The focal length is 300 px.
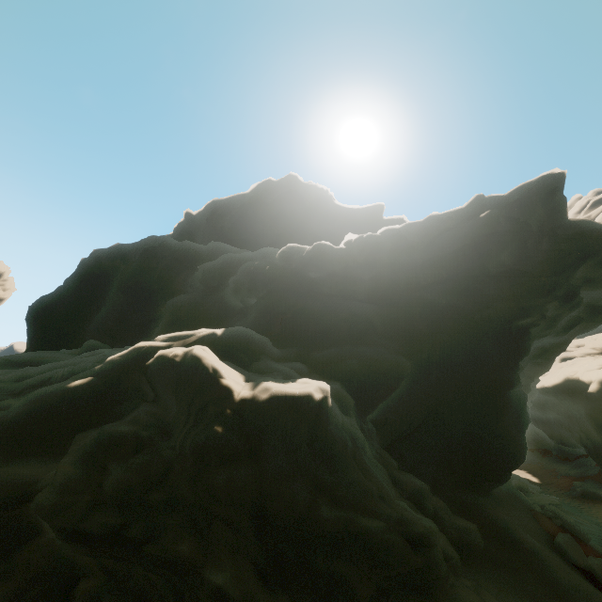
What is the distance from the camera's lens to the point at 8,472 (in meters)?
7.45

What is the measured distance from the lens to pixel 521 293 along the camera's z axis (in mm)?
14125

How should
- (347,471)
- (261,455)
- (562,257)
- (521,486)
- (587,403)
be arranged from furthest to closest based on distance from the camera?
(587,403), (521,486), (562,257), (347,471), (261,455)

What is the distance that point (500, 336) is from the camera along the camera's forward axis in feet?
47.3

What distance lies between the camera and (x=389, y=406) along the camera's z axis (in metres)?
13.1

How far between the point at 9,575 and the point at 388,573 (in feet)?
28.7

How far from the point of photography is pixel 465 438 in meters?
12.3

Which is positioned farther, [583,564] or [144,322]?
[144,322]

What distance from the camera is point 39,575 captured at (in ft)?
22.7

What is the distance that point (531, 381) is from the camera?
18062 millimetres

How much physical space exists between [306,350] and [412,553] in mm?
8065

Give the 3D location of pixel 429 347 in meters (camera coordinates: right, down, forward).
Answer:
(6.27, 2.27, 14.69)

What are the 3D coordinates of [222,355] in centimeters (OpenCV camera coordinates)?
(-296, 204, 1136)

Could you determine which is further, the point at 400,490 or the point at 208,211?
the point at 208,211

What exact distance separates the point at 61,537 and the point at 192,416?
3.15m

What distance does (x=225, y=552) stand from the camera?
5.92 meters

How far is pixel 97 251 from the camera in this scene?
29266mm

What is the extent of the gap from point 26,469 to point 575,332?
24.6 m

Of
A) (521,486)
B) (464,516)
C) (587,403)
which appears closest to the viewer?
(464,516)

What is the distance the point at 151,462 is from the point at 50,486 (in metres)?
2.04

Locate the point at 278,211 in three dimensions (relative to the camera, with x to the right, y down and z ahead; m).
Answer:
(-3.43, -13.92, 46.66)

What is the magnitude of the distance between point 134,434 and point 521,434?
48.6 ft
